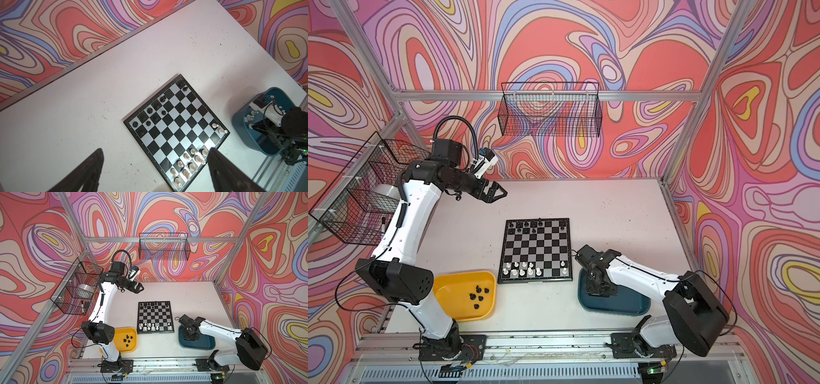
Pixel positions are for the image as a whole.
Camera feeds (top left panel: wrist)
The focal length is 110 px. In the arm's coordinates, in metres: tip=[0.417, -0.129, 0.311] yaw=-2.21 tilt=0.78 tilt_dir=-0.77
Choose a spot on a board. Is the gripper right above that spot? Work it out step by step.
Board: at (176, 131)
Going straight down, the gripper lands at: (143, 137)
Offset right in the image ≈ 0.117 m
Offset up in the image ≈ 0.017 m
Image right, in the arm's axes = (cos(yaw), sin(yaw)) = (cos(-2.21), sin(-2.21)) = (-0.597, -0.803)
Image up, in the arm's axes = (-sin(yaw), cos(yaw)) = (0.803, -0.597)
Move = offset right × image right + offset up × image up = 0.117 × (-0.597, -0.803) + 0.017 × (0.803, -0.597) = (-0.056, -0.104) m
Goal = tip + move = (0.417, -0.129) + (-0.056, -0.104) = (0.361, -0.233) m
Distance to move = √((-0.056)² + (-0.104)²) = 0.118 m
Lined up (within 0.02 m)? 0.118 ≥ 0.02, so no
